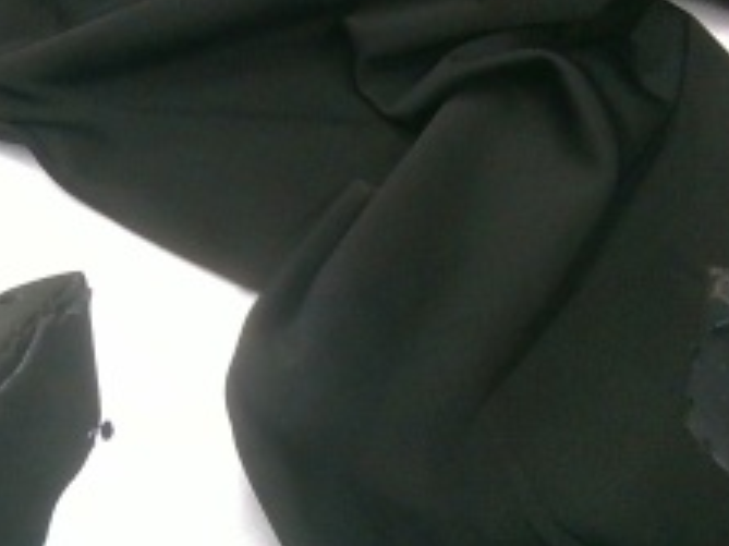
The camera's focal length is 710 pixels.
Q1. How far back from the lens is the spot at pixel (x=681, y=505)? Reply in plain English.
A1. Its depth is about 0.151 meters.

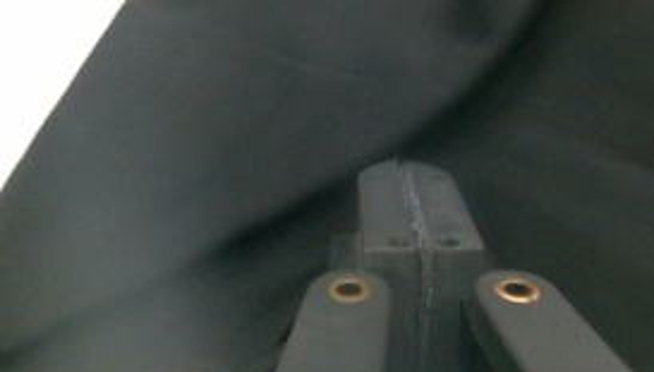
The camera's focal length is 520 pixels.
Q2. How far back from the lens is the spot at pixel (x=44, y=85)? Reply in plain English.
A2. Its depth is about 0.147 meters.

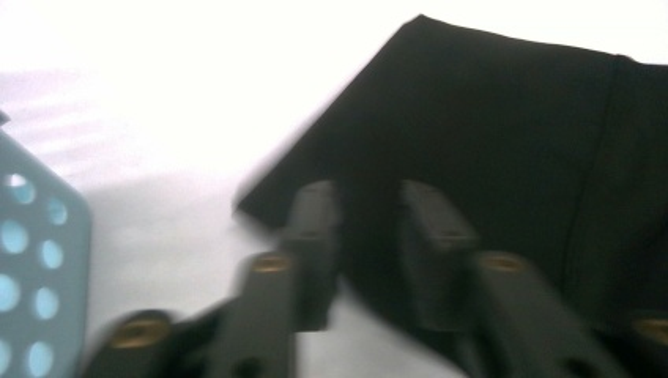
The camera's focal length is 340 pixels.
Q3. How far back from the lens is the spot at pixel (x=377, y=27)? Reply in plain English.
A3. Its depth is about 0.198 meters.

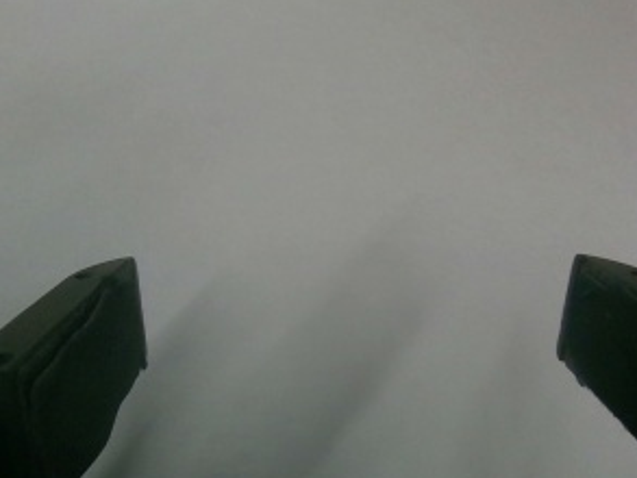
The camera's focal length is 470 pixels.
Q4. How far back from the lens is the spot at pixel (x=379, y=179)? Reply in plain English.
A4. Its depth is about 0.154 meters.

